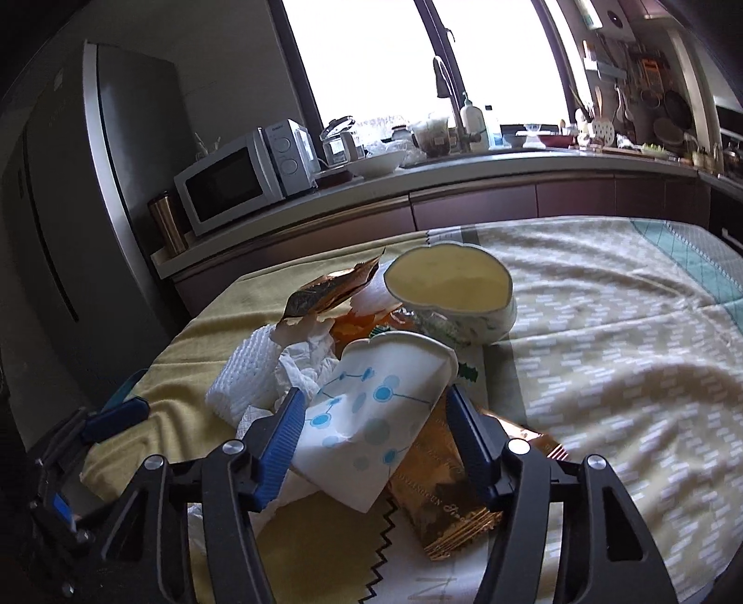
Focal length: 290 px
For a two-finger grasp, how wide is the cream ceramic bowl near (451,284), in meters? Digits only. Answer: 0.081
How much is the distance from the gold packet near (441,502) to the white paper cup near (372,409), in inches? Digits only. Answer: 2.2
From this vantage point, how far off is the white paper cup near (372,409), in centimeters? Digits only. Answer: 10.6
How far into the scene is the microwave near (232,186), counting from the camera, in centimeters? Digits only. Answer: 73.1
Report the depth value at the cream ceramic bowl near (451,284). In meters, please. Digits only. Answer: 0.166
